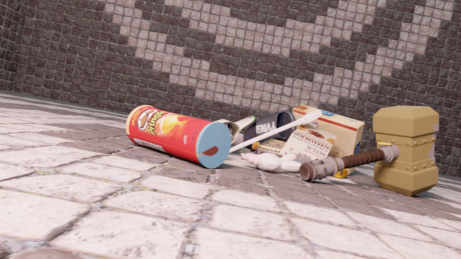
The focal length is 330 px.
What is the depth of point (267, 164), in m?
0.67
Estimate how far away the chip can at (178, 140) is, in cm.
63.0
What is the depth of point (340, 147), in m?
0.96
